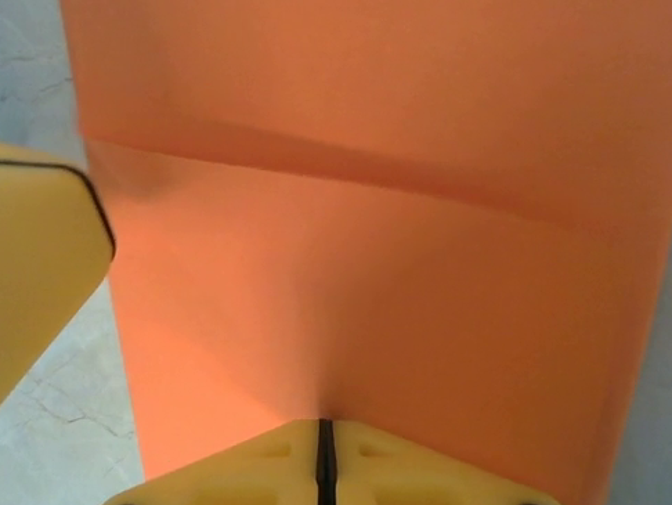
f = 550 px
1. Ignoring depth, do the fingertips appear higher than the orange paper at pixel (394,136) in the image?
no
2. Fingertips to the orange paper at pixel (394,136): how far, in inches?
approximately 2.1 in
